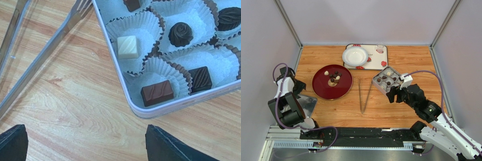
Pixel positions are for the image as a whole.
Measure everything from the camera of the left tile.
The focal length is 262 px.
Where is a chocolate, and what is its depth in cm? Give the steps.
Position in the image: (180, 34)
Endpoints: (178, 22), (182, 46)
Apparent span = √((182 - 178)² + (46 - 22)²) = 24 px
Physical span ≈ 2.9 cm
Distance from the camera = focal length × physical span / apparent span = 262 × 2.9 / 24 = 31.7 cm
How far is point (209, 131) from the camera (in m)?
0.303
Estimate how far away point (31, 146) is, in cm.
34.3
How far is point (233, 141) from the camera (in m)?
0.296
